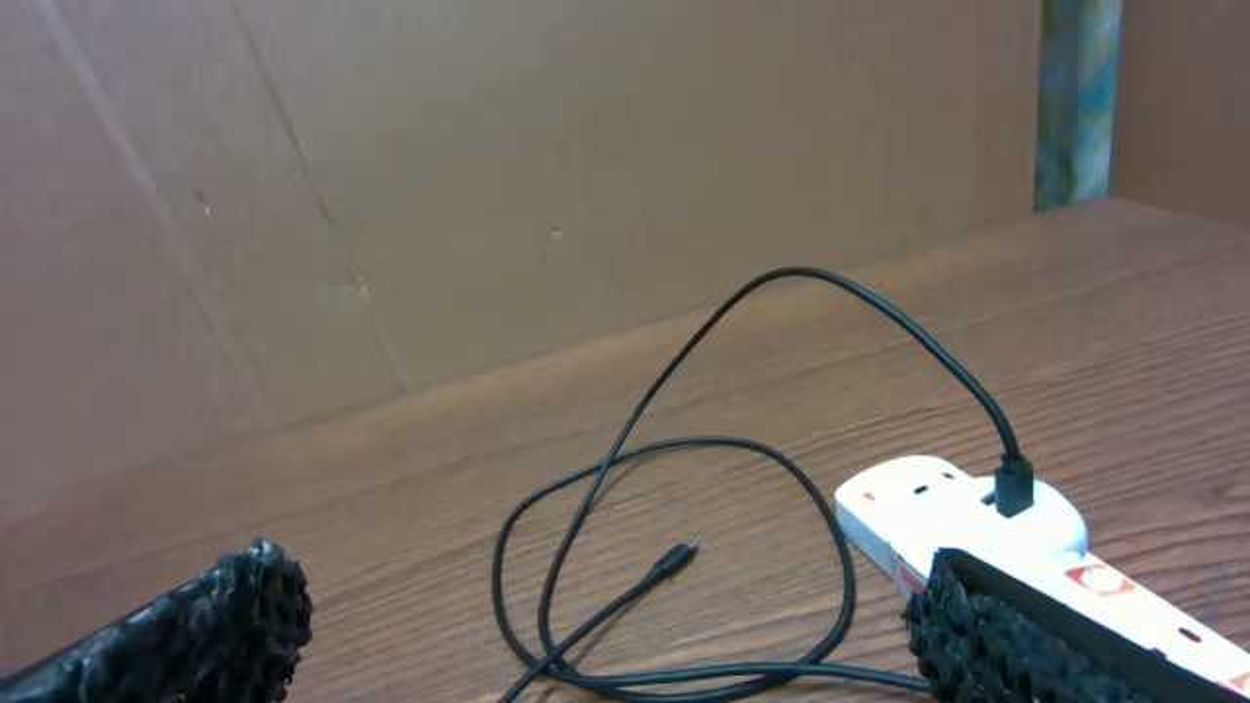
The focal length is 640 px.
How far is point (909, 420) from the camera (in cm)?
39.9
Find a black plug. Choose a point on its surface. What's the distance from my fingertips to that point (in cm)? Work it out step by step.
Where the fingertips would meet: at (618, 581), depth ≈ 9.5 cm
Black plug: at (1012, 477), depth ≈ 26.0 cm
Forward = object depth - fingertip depth = 26.0 - 9.5 = 16.5 cm
Right of the fingertips ≈ 16.2 cm
Down from the fingertips ≈ 1.8 cm
Distance = √(forward² + right² + down²) = √(16.5² + 16.2² + 1.8²) = 23.2 cm
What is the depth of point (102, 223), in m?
0.551
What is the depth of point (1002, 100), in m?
0.591
